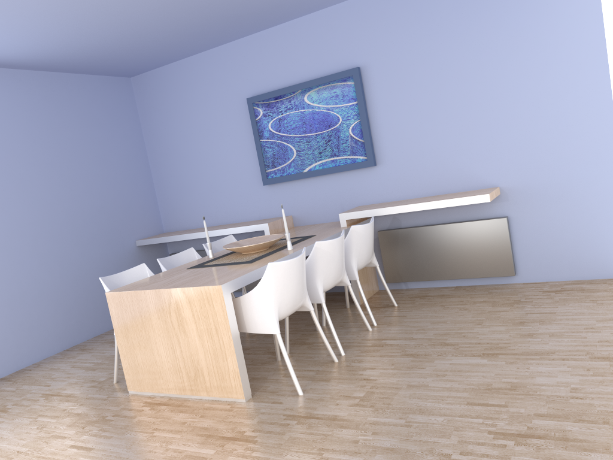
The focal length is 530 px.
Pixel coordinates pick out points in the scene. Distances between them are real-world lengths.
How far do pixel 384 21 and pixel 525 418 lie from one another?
352cm

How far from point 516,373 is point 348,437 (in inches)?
40.0

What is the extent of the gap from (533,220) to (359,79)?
6.36 feet

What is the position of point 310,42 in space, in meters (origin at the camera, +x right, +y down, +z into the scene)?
(0.04, -1.77, 5.03)

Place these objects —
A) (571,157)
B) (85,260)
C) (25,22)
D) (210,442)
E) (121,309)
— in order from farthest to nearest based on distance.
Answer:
(85,260), (571,157), (25,22), (121,309), (210,442)

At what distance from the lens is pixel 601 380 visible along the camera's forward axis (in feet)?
8.57

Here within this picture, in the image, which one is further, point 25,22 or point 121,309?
point 25,22

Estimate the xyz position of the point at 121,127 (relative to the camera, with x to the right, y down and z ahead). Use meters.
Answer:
(-2.09, -1.16, 6.01)

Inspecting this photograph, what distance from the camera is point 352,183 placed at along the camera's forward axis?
5.10 m

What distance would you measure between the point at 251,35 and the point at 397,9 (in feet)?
5.02

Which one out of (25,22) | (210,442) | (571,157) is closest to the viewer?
(210,442)

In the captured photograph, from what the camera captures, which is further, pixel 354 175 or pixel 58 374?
pixel 354 175

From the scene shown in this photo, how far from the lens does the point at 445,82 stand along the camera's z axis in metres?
4.51

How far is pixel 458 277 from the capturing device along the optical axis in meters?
4.69

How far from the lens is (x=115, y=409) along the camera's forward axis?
11.2ft

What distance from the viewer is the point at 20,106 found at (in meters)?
4.99

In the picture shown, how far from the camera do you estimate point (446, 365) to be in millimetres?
3138

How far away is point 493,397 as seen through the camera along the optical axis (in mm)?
2649

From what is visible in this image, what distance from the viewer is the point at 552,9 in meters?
4.03

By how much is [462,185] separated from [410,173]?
474mm

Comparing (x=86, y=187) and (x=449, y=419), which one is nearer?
(x=449, y=419)

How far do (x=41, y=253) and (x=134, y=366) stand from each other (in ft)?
6.91

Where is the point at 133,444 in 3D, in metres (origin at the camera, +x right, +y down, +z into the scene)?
(-0.94, 1.16, 2.87)
